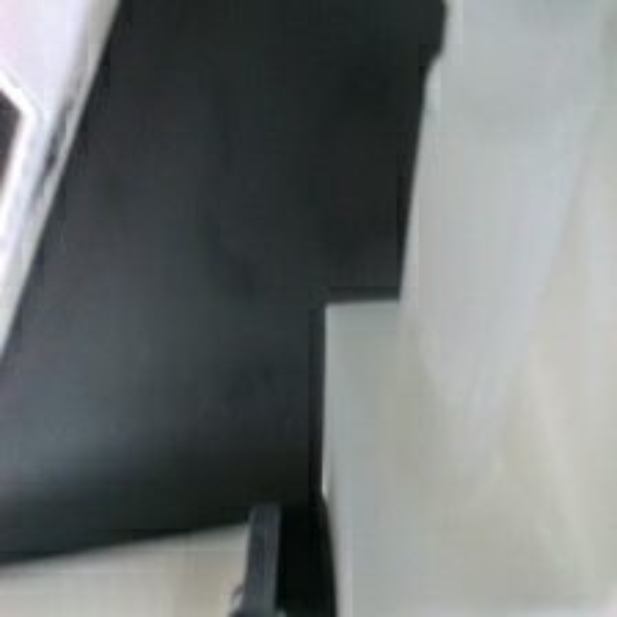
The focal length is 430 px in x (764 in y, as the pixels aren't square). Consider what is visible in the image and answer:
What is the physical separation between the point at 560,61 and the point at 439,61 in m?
0.03

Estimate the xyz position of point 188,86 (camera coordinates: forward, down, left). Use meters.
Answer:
(0.119, -0.033, 0.034)

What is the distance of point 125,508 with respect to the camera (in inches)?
7.07

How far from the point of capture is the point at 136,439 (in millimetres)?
166

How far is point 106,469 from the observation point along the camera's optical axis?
0.564 ft

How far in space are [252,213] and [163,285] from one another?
34 millimetres

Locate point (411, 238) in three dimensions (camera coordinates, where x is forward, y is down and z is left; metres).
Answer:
(0.125, -0.011, -0.028)

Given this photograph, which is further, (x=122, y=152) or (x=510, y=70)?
(x=122, y=152)

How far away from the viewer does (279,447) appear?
167 millimetres

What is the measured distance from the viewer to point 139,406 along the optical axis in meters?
0.16

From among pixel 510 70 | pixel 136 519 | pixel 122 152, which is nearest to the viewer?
pixel 510 70

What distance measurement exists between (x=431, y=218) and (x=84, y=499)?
150 millimetres

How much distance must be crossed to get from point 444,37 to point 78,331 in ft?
0.42

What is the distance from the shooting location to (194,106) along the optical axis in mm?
121

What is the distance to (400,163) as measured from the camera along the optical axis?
126 millimetres

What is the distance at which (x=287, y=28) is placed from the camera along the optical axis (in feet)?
0.37

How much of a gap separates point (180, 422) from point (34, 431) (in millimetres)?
55

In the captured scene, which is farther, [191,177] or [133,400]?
[133,400]

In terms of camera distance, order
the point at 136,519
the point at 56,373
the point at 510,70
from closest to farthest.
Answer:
the point at 510,70, the point at 56,373, the point at 136,519

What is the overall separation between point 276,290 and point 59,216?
0.07 meters

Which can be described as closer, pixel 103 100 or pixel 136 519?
pixel 103 100

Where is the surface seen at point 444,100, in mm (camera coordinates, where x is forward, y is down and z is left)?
(108, -28, -33)

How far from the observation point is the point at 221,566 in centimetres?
17.2
